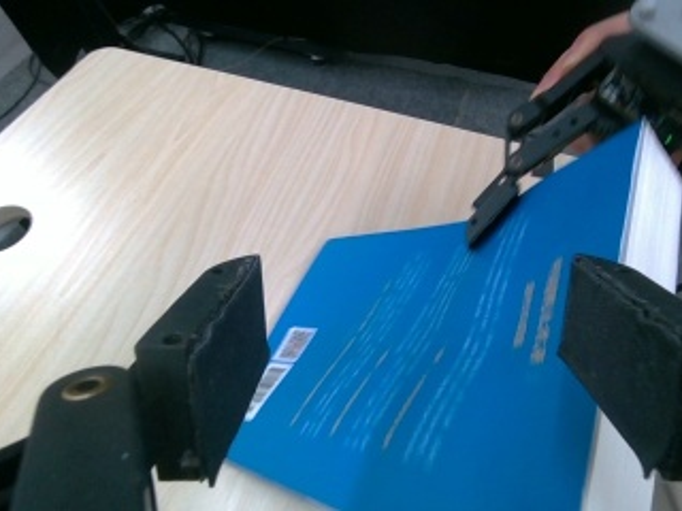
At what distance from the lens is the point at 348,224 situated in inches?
15.82

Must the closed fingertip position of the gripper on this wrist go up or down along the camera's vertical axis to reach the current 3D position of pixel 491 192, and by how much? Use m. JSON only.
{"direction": "up", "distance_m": 0.039}

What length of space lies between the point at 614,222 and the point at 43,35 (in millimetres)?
1621

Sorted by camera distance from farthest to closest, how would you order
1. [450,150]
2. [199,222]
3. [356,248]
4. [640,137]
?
[450,150], [199,222], [356,248], [640,137]

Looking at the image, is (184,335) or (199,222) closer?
(184,335)

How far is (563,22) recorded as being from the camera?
1.186 m

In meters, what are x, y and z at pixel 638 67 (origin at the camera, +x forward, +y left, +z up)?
(0.205, -0.138, 0.088)

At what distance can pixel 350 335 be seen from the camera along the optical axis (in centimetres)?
27.2

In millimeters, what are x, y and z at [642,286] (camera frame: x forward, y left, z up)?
(79, -54, -6)

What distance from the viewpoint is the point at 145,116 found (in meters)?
0.482

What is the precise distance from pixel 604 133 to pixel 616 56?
36 mm

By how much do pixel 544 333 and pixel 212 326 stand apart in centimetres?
13.1

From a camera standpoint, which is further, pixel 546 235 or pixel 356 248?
pixel 356 248

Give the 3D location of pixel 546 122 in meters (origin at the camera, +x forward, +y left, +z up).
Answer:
(0.233, -0.107, 0.069)

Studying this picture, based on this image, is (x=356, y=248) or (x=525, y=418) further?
(x=356, y=248)

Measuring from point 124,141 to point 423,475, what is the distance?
42.5cm

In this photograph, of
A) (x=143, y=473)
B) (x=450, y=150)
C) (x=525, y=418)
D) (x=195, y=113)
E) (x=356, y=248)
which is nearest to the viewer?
(x=143, y=473)

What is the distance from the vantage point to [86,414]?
0.061 m

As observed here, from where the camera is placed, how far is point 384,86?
156.7cm

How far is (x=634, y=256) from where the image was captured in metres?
0.153

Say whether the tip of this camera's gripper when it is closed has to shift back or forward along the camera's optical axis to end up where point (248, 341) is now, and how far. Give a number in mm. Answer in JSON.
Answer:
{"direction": "back", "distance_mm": 21}

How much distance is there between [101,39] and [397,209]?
51.41 inches

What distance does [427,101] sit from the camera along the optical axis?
1.522 meters

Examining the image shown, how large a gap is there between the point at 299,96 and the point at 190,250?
0.208m

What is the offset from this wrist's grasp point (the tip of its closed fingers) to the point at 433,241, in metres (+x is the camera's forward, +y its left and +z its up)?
(0.159, -0.039, 0.016)

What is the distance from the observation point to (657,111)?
20.6 cm

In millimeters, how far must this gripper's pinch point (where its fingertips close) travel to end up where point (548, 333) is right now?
80
